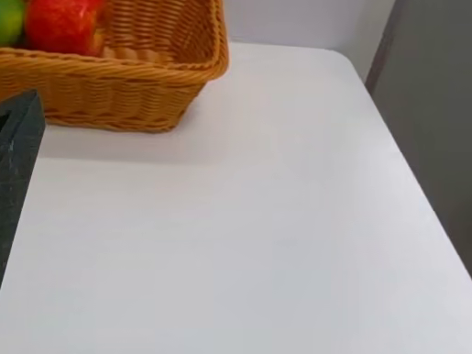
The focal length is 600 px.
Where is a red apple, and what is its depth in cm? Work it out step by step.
Position in the image: (64, 9)
Opposite edges: (27, 12), (101, 22)
Apparent span = sqrt((101 - 27)**2 + (22 - 12)**2) = 75 px
Physical span ~ 6.7 cm
Depth = focal length * physical span / apparent span = 600 * 6.7 / 75 = 53.6 cm
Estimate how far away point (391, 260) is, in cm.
45.9
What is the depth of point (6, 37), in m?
0.530
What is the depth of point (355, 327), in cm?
40.4
